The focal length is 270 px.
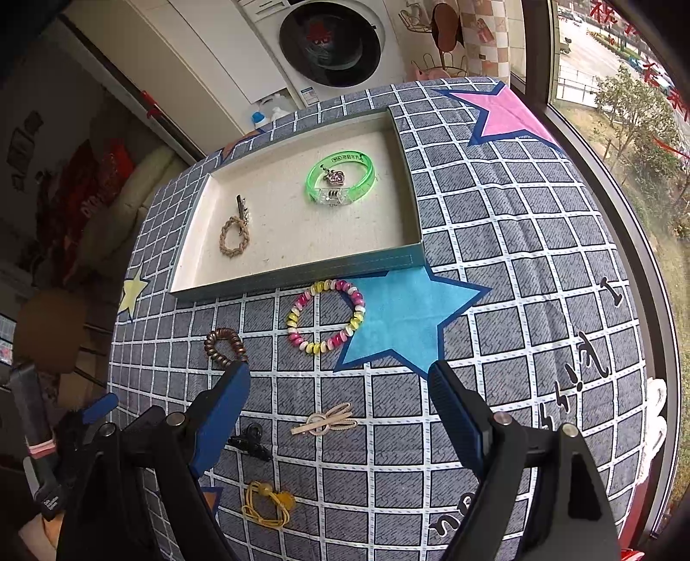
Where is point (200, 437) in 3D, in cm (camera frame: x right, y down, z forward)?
(-4.2, 4.3, 6.5)

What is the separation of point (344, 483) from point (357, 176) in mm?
295

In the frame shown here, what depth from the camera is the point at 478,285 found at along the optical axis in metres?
0.190

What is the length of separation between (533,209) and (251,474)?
0.363 meters

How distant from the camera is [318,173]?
28.5cm

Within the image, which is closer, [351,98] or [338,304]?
[338,304]

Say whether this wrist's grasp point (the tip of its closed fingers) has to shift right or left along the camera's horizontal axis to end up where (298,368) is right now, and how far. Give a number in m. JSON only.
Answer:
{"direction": "left", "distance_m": 0.035}

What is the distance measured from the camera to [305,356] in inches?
8.74

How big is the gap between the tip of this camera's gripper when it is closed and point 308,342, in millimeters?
95

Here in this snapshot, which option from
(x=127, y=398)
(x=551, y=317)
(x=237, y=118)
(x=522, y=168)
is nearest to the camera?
(x=551, y=317)

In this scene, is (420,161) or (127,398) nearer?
(420,161)

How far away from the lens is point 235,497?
0.192m

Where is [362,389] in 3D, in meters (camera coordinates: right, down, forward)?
(0.019, 0.073, 0.196)

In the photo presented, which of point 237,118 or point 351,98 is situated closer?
point 351,98

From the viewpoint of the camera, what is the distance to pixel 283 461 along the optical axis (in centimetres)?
19.3

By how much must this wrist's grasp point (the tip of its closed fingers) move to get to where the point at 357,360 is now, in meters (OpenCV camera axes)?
(0.014, 0.016, 0.076)

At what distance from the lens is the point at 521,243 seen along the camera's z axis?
7.24 inches

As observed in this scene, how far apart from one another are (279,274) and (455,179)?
7.67 inches

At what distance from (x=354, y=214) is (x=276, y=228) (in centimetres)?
9.0

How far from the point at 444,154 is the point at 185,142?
125.3cm

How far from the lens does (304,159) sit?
12.47 inches

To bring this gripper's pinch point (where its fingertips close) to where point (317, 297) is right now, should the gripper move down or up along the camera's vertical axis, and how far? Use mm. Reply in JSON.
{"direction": "up", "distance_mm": 34}

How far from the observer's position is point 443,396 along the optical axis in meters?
0.089

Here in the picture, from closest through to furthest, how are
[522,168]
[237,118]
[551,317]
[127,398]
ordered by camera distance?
[551,317], [522,168], [127,398], [237,118]

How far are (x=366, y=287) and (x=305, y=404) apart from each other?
0.112 metres

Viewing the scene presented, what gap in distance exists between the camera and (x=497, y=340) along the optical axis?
0.560 feet

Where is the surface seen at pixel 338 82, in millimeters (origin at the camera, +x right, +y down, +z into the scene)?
(5, -1011, 970)
